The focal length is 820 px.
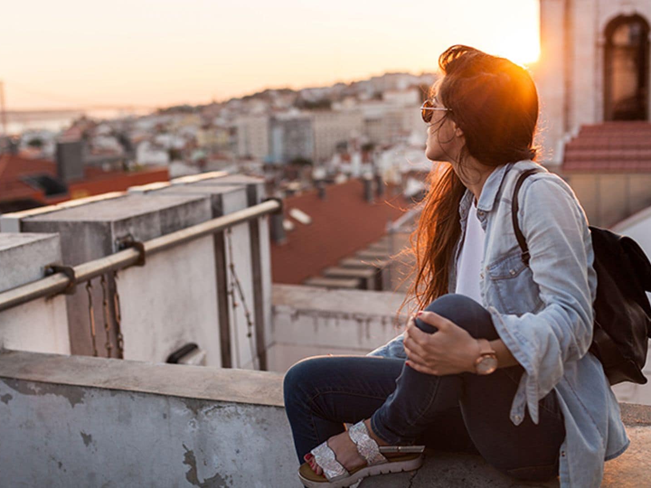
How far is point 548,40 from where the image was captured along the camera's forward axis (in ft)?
59.3

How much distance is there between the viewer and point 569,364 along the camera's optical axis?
7.08 feet

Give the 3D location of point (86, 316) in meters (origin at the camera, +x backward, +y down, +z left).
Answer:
(-4.80, 0.43, 1.42)

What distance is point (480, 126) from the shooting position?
2.30 meters

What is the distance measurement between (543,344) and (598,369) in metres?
0.31

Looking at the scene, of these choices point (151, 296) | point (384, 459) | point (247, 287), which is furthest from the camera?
point (247, 287)

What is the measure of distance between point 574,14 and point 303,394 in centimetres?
1717

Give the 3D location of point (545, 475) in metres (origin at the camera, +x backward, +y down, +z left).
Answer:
(-2.33, 0.65, -0.62)

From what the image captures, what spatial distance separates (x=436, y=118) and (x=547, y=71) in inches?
674

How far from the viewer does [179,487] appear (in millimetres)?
3024

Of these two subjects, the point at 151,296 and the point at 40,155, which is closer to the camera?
the point at 151,296

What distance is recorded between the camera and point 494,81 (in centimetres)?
224

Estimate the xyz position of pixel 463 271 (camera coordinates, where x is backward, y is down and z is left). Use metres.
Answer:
(-2.57, 0.09, -0.43)

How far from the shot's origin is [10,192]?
40.1 meters

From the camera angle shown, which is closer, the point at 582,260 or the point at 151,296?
the point at 582,260

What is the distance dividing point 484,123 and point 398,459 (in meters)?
1.03

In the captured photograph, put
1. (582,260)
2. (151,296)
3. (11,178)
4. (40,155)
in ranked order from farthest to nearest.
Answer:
1. (40,155)
2. (11,178)
3. (151,296)
4. (582,260)

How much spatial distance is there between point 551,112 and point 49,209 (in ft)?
51.2

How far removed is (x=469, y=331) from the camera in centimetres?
207

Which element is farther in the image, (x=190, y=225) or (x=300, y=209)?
(x=300, y=209)

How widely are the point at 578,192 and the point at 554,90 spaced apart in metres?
7.83

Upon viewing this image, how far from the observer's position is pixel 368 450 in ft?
8.03

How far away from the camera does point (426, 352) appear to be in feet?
6.83
